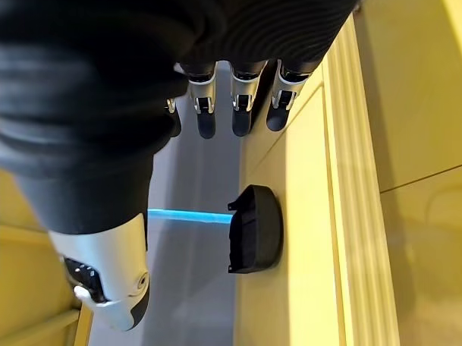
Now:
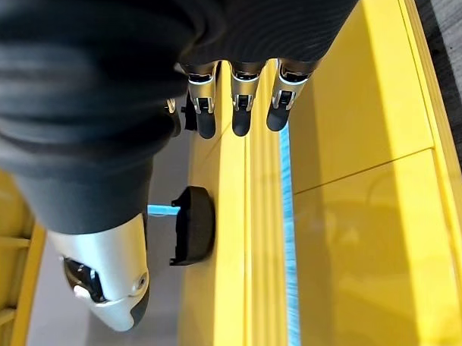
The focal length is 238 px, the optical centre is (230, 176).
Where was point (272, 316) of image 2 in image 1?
[381, 339]
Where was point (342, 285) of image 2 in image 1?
[431, 306]
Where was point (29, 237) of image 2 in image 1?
hidden
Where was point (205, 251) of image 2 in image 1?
[274, 257]
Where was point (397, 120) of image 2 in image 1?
out of view
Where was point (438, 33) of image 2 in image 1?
out of view
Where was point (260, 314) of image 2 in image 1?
[365, 335]
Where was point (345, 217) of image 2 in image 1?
[433, 223]
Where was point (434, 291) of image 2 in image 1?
out of view
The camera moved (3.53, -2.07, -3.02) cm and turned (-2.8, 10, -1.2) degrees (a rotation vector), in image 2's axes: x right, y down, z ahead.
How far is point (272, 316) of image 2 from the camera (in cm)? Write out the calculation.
Same point in image 1: (381, 339)
Lens distortion: small
Without the rotation = (381, 339) rotated by (2.8, -10, 1.2) degrees = (322, 312)
Parallax in x = 322 − 272 = 50 px
Pixels from centre = 322 − 230 = 92 px
Depth = (focal length × move right − pixels from centre × move ahead) ÷ parallax = (238 × 3.53 − 92 × (-3.02)) ÷ 50 = (840.14 − (-277.84)) ÷ 50 = 1117.98 ÷ 50 = 22.4 cm
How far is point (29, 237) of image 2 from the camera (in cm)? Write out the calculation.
Same point in image 1: hidden, so can't triangulate
Depth by eye ≈ 58.0 cm
